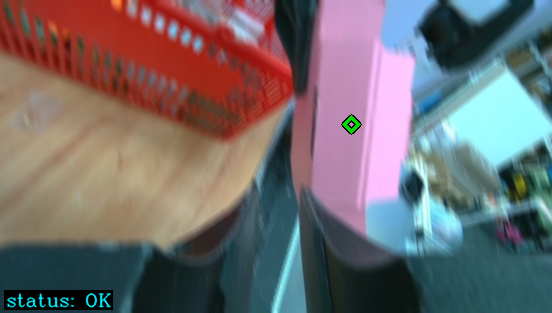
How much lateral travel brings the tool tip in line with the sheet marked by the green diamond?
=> 3.6 cm right
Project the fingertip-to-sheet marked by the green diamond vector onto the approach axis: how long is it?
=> 2.0 cm
